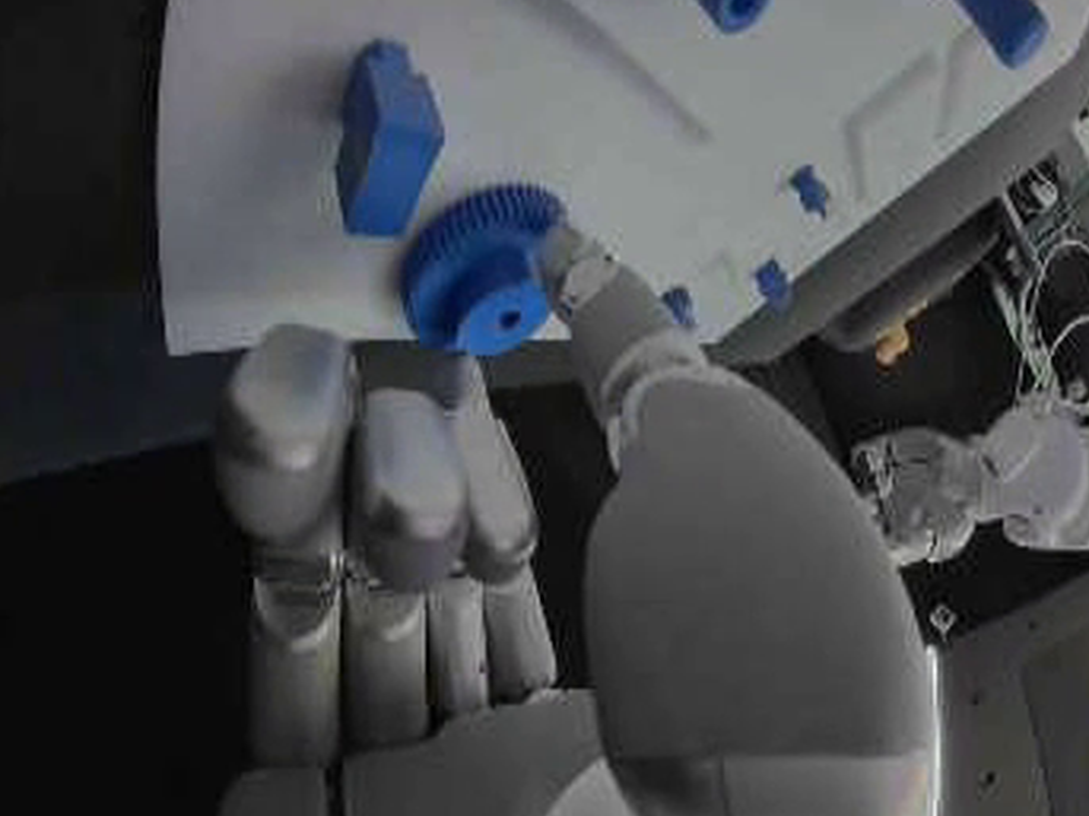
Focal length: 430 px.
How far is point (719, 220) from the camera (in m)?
0.18
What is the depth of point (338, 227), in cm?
9.7
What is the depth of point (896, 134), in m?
0.15
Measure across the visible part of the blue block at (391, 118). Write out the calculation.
Physical span: about 3.0 cm
Edge pixels: (381, 240), (398, 47)
Apparent span = sqrt((398 - 381)^2 + (240 - 47)^2) = 194 px
